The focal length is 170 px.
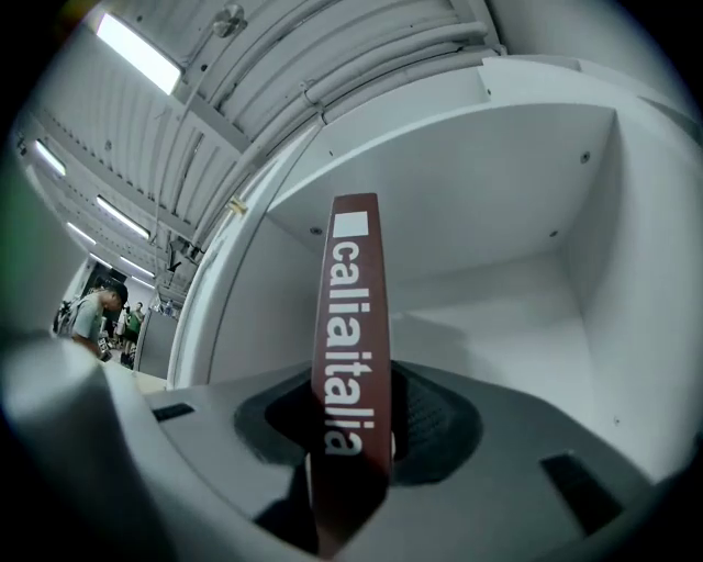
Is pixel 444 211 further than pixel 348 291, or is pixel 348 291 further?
pixel 444 211

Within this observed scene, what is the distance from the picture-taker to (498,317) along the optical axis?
0.623ft

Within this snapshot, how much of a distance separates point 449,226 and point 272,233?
20.1cm

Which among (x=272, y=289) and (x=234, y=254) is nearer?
(x=234, y=254)

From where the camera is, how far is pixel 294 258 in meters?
0.195

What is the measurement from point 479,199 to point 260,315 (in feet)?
0.795

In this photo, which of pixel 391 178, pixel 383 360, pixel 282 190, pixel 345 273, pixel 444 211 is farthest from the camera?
pixel 282 190

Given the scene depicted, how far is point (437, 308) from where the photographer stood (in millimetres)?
245

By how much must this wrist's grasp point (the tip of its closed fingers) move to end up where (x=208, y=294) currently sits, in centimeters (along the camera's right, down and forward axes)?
(-11.5, -4.0, 0.5)

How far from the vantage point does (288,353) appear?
0.525 ft

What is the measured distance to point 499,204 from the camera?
0.130 m

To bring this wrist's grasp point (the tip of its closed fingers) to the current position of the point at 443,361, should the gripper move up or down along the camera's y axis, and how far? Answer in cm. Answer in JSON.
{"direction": "down", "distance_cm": 6.6}

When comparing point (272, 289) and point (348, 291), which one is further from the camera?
point (272, 289)

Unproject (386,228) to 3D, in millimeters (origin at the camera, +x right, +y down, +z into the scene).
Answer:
(36, -59, 186)

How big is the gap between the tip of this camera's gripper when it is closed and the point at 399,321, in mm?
184

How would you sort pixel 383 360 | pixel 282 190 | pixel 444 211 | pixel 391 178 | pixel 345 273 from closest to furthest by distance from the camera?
pixel 383 360
pixel 345 273
pixel 391 178
pixel 444 211
pixel 282 190

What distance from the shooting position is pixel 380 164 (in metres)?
0.120

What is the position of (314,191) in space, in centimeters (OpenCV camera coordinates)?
(-3.9, -8.6, 14.8)

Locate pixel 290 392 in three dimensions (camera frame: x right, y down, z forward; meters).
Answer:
(-0.027, 0.048, 0.060)

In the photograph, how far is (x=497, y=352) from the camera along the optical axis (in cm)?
17.3

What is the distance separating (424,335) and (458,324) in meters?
0.054

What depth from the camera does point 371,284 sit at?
7.8 centimetres

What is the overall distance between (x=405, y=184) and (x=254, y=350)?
204mm

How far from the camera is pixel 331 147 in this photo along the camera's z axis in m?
0.335

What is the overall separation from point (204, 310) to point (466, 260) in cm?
31.3

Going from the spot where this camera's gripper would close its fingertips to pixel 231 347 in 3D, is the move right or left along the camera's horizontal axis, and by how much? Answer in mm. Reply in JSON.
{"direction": "left", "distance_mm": 97}

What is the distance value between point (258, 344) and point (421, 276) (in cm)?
25.3
